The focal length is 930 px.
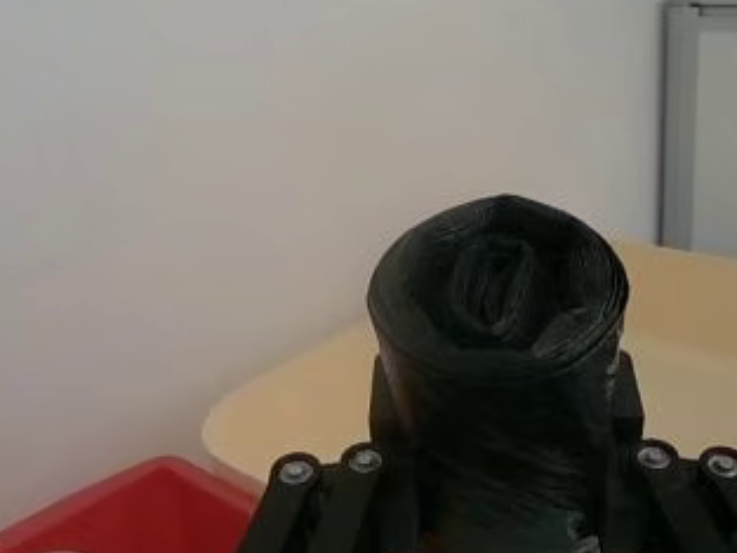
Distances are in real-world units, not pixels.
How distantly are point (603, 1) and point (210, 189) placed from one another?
360mm

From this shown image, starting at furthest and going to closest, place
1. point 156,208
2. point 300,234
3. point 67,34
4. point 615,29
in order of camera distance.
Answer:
point 615,29 → point 300,234 → point 156,208 → point 67,34

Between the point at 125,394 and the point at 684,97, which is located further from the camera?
the point at 684,97

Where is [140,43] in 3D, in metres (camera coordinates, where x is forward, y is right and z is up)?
(0.461, -0.108, 0.111)

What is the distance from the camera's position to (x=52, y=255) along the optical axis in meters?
0.458

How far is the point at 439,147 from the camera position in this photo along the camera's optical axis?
0.623 m

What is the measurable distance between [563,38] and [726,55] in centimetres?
15.2

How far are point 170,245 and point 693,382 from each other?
355 millimetres

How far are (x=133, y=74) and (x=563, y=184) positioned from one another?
1.231 ft

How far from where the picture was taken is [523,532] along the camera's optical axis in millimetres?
154

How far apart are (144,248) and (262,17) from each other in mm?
137

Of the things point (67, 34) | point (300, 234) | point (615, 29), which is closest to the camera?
point (67, 34)

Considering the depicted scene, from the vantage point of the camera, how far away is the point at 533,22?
0.650 meters

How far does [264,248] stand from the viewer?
1.794ft

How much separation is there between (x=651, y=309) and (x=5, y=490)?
1.430ft

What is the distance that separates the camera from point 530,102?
672 millimetres

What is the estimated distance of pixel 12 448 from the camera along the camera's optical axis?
1.516ft

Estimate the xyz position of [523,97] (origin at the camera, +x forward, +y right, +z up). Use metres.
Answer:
(0.666, 0.113, 0.129)

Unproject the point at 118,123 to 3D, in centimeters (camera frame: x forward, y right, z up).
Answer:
(46.5, -11.9, 7.4)

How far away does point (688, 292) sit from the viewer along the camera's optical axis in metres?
0.633

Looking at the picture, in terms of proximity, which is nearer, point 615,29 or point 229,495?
point 229,495

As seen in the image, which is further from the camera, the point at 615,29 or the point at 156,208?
the point at 615,29

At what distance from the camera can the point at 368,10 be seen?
0.552 m
